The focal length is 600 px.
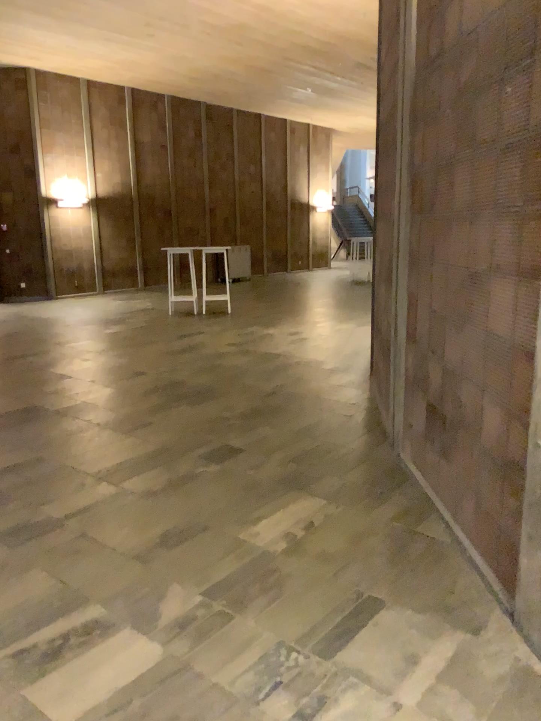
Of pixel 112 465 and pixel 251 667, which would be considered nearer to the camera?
pixel 251 667

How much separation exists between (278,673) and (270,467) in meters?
1.78

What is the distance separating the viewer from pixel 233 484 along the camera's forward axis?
3564 millimetres

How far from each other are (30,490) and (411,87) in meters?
3.26

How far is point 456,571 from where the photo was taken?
2.63 m

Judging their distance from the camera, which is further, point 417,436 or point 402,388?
point 402,388

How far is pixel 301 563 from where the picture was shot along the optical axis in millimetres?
2734

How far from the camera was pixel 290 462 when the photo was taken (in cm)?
388

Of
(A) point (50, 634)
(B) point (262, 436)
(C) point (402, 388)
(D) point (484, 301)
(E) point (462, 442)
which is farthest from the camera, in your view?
(B) point (262, 436)

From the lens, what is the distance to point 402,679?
2.03 meters

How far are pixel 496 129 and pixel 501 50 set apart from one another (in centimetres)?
28

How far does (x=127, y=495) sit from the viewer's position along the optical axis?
344 cm

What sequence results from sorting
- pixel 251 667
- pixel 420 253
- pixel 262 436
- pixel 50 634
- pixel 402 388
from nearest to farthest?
pixel 251 667 → pixel 50 634 → pixel 420 253 → pixel 402 388 → pixel 262 436

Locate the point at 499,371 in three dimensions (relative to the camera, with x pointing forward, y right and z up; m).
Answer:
(2.37, 0.90, -0.05)

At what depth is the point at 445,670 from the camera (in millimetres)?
2064

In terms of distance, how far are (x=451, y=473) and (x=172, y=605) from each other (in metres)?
1.46

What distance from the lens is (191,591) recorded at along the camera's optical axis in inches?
100.0

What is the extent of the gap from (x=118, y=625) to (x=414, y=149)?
2.92 metres

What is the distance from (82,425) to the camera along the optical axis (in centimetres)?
460

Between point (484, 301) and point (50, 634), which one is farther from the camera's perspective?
point (484, 301)

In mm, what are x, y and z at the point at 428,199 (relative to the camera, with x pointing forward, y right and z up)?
(3238, 851, 861)

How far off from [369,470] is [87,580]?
183cm

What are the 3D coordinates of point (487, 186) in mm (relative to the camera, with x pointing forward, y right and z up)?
(2445, 885, 708)
